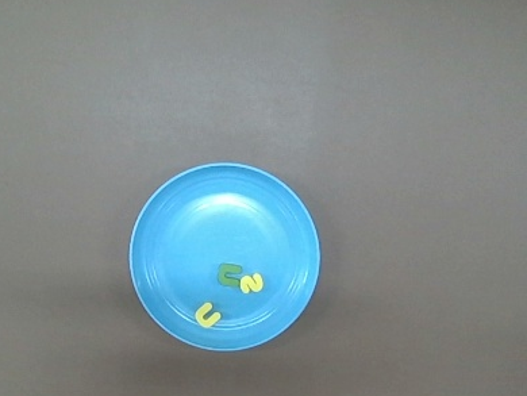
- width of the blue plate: 7.8 inches
